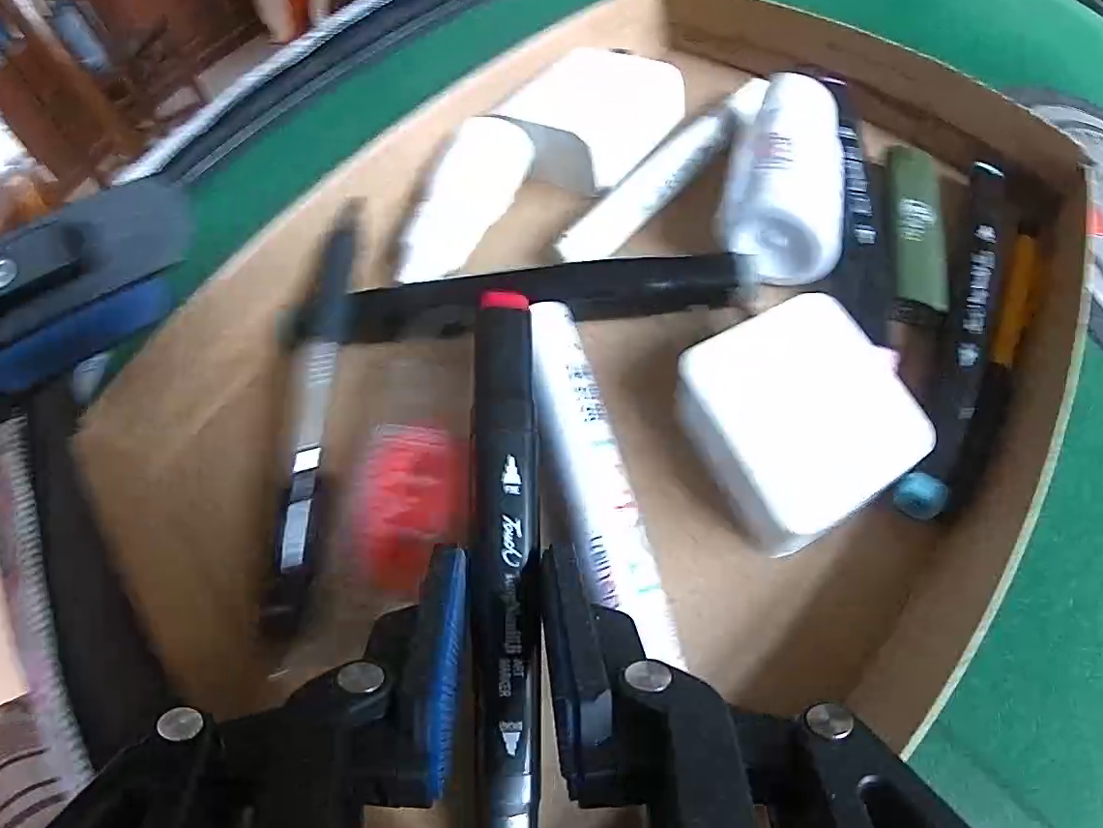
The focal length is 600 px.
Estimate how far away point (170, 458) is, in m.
0.180
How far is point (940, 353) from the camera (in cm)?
13.1
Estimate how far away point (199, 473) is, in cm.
17.5
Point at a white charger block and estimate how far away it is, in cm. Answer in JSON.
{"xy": [801, 420], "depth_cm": 11.9}
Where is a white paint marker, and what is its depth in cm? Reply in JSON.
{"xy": [593, 480], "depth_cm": 12.3}
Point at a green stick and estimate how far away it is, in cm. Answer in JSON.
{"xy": [917, 228], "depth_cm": 15.0}
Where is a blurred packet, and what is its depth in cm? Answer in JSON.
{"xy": [404, 498], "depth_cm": 14.4}
